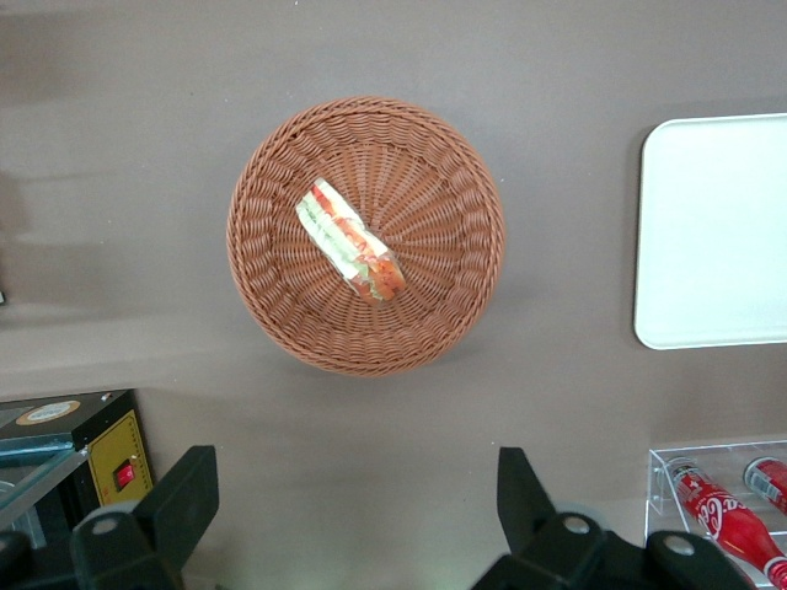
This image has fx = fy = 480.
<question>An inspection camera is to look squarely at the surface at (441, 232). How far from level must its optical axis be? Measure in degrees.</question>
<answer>~85°</answer>
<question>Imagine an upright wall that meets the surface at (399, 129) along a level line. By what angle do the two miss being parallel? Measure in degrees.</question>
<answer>~44°</answer>
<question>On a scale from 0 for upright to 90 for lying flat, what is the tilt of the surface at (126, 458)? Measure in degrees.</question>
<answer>~1°</answer>
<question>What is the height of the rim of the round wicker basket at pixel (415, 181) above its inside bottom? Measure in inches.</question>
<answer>~2 inches</answer>
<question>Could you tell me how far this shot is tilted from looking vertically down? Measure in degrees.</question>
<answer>~11°</answer>
